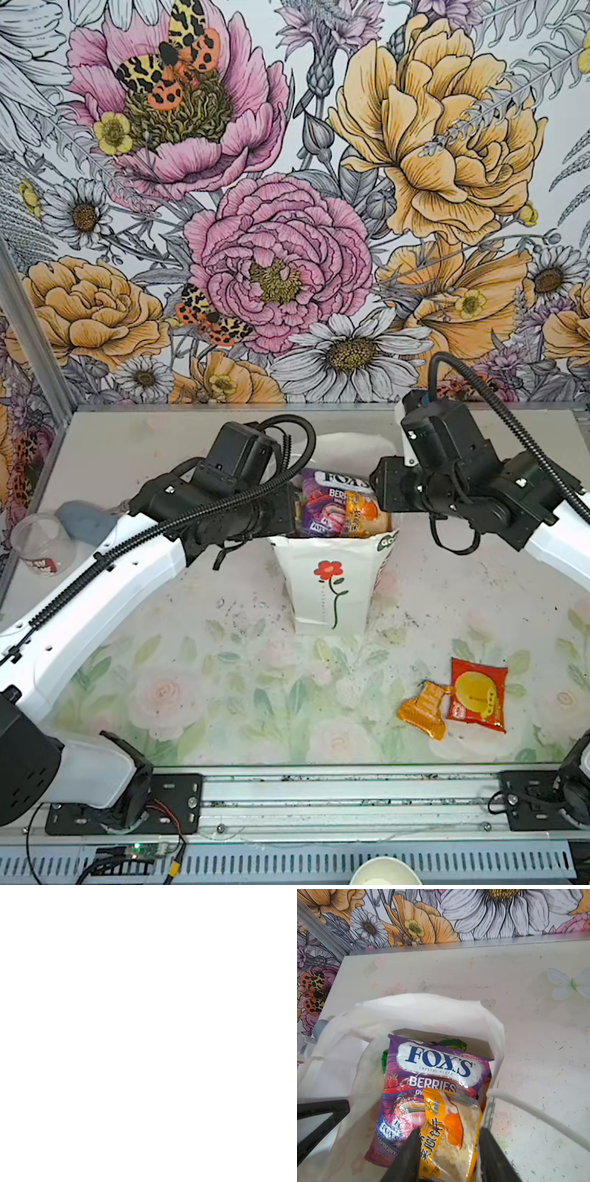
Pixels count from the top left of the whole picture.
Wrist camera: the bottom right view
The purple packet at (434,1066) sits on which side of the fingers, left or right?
left
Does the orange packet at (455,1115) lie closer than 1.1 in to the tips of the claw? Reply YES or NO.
NO
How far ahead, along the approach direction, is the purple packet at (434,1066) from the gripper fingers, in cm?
8.6
